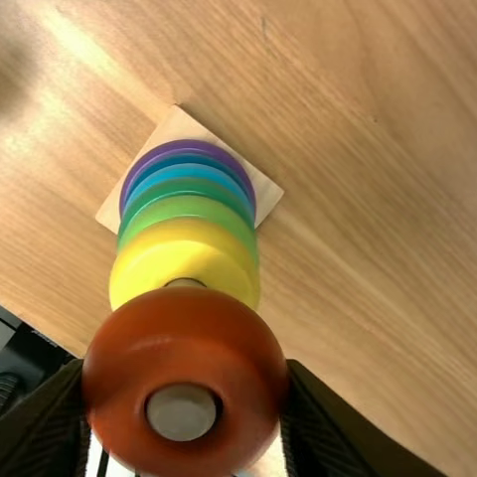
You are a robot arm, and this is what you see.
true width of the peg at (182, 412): 1.3 centimeters
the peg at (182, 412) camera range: 7.4 centimeters
